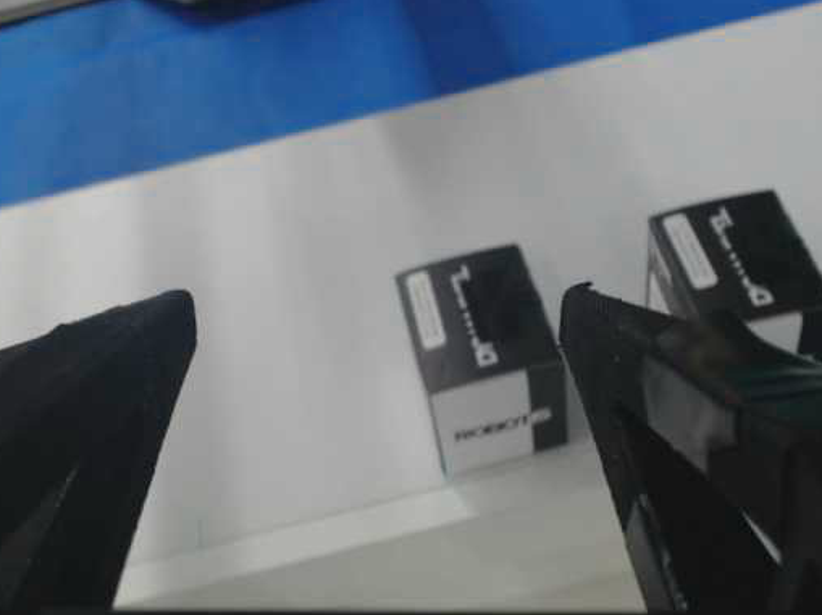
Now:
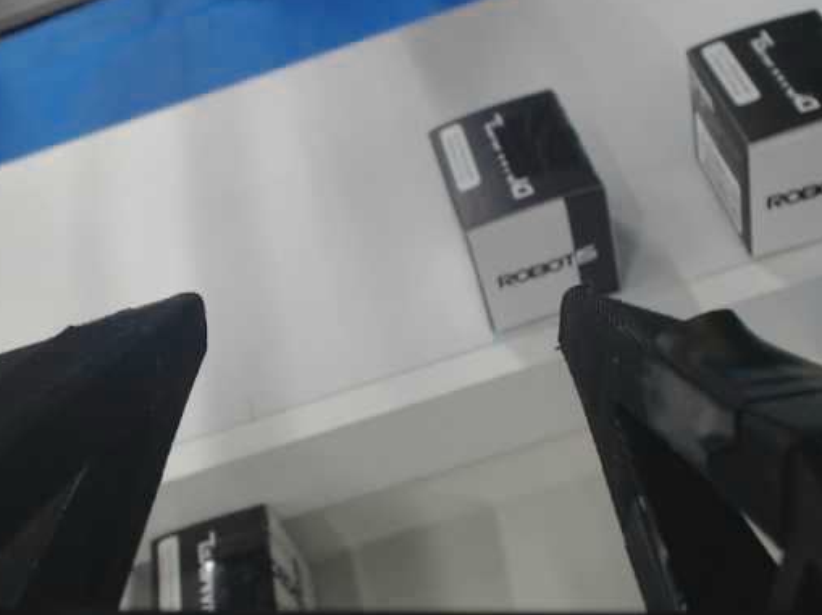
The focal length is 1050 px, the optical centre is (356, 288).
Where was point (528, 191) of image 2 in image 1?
[492, 359]
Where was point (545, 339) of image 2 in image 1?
[494, 487]
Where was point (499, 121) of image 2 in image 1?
[466, 274]
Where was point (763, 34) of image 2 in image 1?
[722, 212]
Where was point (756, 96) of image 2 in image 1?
[713, 280]
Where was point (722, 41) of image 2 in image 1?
[684, 213]
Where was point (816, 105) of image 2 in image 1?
[769, 299]
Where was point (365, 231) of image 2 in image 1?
[320, 347]
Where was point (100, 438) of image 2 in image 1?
on the gripper
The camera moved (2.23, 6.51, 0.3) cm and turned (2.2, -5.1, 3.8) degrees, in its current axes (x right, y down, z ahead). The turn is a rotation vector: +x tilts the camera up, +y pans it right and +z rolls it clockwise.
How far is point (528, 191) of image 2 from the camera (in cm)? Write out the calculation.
In image 1: (492, 359)
Lens distortion: small
Without the rotation = (492, 359) rotated by (-2.2, 5.1, -3.8) degrees = (595, 389)
Shift in y = 389 - 191 = 198 px
Pixels from centre = 389 - 288 = 101 px
Depth = (focal length * move down - pixels from centre * move ahead) / shift = (1050 * 6.51 - 101 * 0.3) / 198 = (6835.5 - 30.3) / 198 = 6805.2 / 198 = 34.4 cm
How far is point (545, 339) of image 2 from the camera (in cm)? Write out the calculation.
In image 1: (494, 487)
Lens distortion: small
Without the rotation = (494, 487) rotated by (-2.2, 5.1, -3.8) degrees = (607, 520)
Shift in y = 520 - 339 = 181 px
Pixels from centre = 520 - 288 = 232 px
Depth = (focal length * move down - pixels from centre * move ahead) / shift = (1050 * 6.51 - 232 * 0.3) / 181 = (6835.5 - 69.6) / 181 = 6765.9 / 181 = 37.4 cm
